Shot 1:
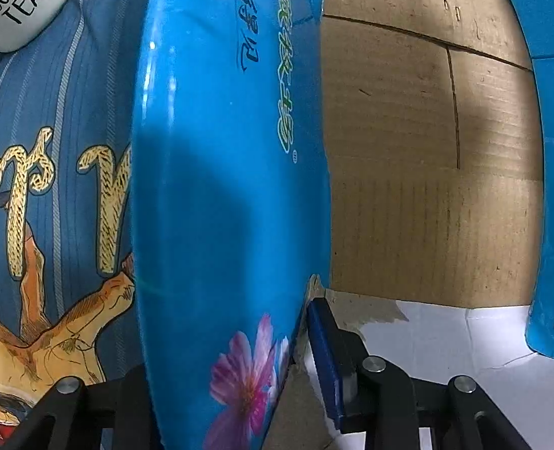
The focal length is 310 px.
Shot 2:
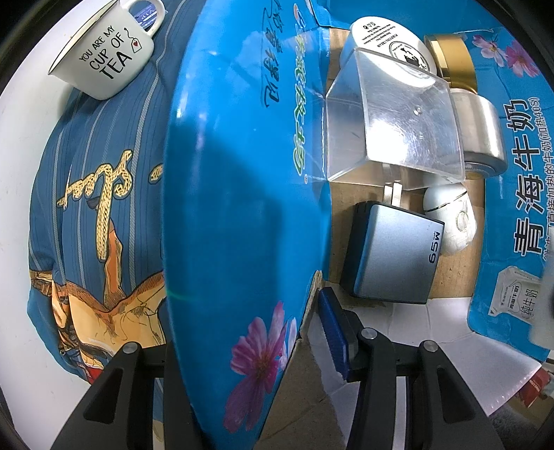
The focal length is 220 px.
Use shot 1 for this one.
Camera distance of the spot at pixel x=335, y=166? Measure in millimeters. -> 413 mm
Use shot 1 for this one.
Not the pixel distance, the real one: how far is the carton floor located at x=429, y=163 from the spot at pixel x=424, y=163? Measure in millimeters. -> 9 mm
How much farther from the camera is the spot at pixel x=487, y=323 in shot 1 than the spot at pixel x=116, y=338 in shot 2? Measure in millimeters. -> 91 mm
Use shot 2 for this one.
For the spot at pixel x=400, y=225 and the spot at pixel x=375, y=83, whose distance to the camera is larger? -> the spot at pixel x=400, y=225
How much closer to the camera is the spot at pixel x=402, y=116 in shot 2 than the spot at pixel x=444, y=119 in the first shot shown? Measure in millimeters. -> 203 mm
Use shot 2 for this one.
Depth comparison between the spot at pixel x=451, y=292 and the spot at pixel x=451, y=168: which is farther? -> the spot at pixel x=451, y=292
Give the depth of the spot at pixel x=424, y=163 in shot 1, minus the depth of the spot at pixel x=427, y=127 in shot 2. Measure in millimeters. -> 205 mm
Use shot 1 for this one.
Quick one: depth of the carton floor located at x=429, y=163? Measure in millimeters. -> 422 mm
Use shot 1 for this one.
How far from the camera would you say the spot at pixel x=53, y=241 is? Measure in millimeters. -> 344 mm
